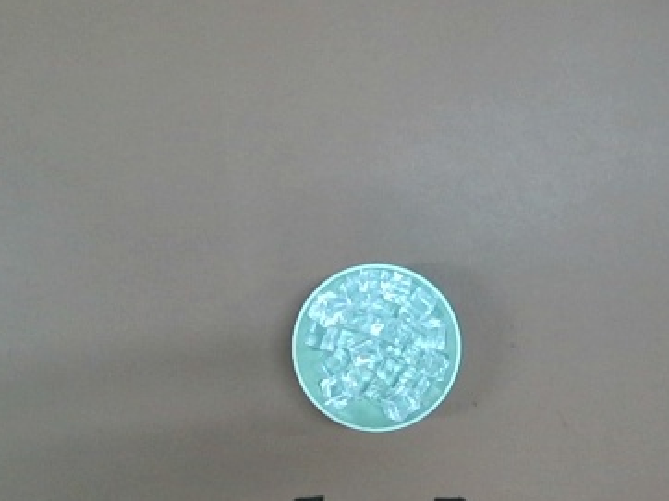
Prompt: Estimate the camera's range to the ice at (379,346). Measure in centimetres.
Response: 59.1 centimetres

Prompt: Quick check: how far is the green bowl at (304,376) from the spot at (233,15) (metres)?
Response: 0.310 metres

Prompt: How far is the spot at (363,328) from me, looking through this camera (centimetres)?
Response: 59.1 centimetres

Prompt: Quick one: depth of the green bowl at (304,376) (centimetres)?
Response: 58.2 centimetres

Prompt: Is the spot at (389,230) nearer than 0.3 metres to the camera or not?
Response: No

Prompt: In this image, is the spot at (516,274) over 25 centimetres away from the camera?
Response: Yes

